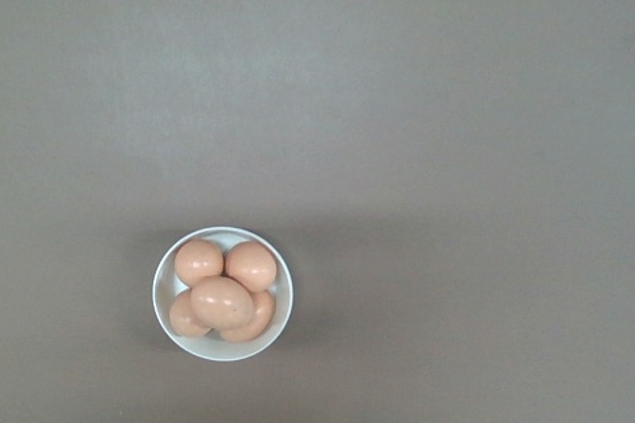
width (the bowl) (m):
0.120
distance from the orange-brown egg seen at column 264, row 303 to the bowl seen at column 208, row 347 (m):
0.064
